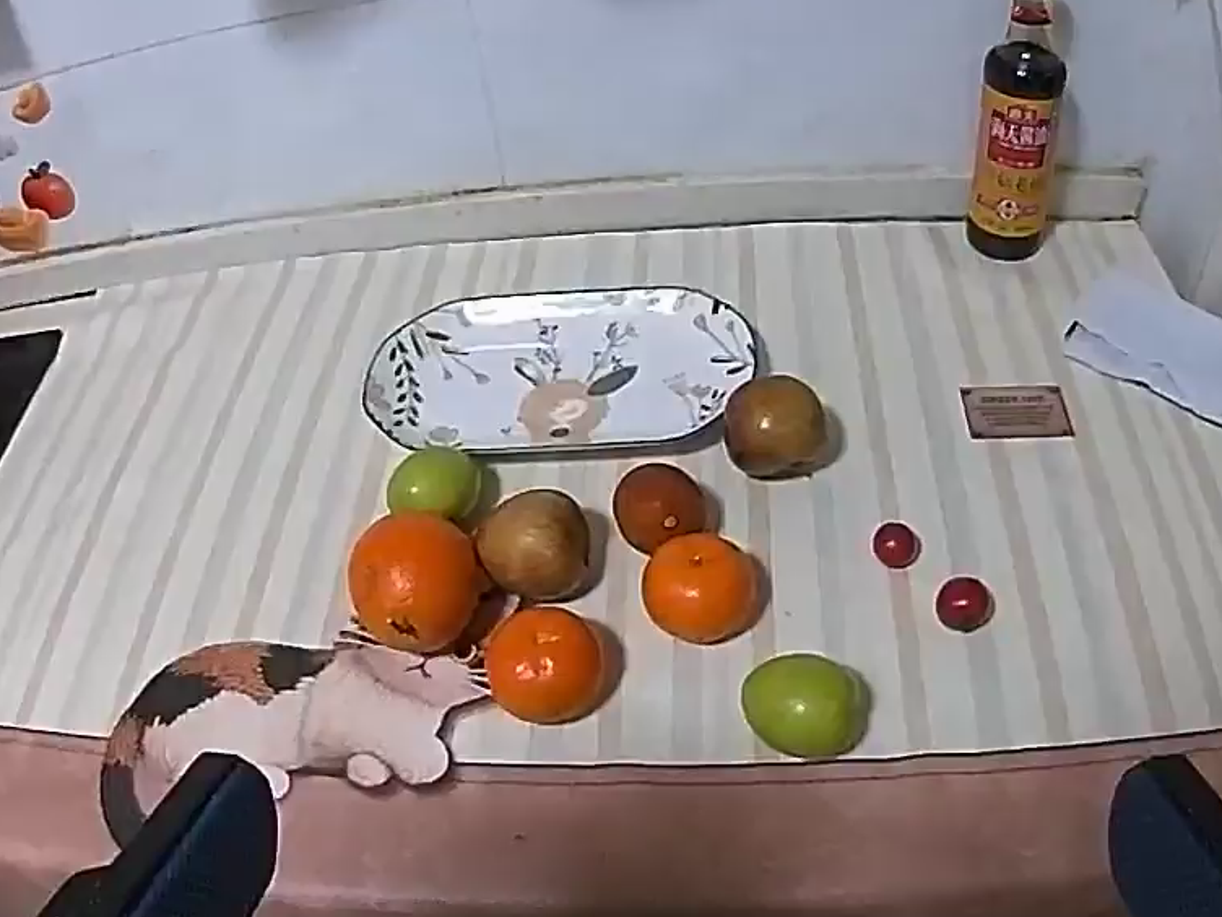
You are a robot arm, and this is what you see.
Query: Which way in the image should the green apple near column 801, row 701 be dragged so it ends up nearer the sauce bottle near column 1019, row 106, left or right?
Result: Right.
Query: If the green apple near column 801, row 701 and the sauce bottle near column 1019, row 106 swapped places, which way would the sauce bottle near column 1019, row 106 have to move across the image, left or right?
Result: Left.
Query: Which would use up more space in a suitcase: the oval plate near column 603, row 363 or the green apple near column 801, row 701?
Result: The oval plate.
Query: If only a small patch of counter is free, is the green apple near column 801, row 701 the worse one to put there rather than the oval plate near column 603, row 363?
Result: No.
